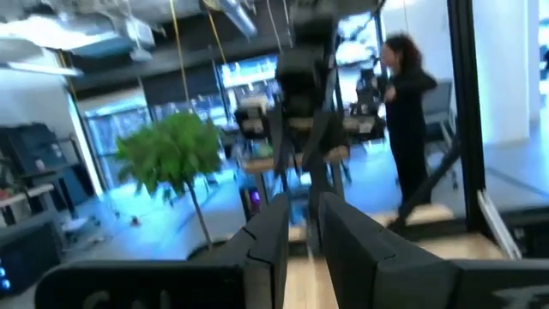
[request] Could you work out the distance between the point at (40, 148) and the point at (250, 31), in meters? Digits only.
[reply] 3.48
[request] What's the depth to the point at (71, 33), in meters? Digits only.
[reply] 3.74
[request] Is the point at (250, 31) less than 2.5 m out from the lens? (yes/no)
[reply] No
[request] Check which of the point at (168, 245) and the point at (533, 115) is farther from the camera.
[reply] point at (533, 115)
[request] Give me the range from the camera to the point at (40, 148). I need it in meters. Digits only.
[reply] 3.86
